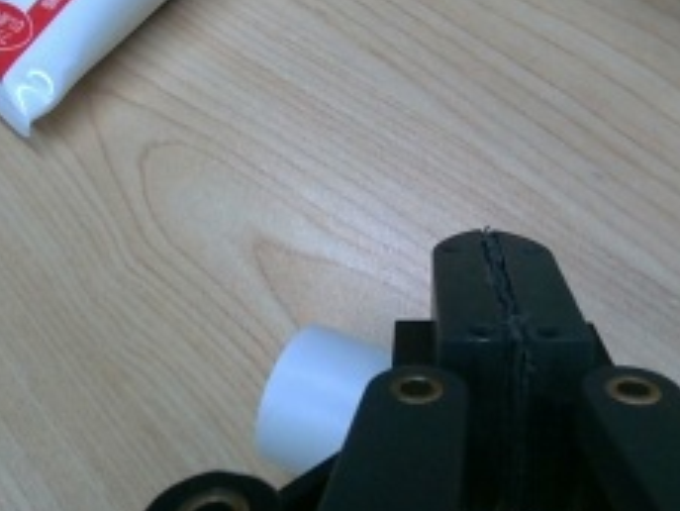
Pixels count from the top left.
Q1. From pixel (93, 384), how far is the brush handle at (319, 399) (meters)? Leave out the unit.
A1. 0.070

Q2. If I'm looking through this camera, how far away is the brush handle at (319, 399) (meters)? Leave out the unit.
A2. 0.093

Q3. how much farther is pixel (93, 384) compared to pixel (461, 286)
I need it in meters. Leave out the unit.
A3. 0.055

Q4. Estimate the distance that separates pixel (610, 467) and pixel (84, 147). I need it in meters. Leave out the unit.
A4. 0.152

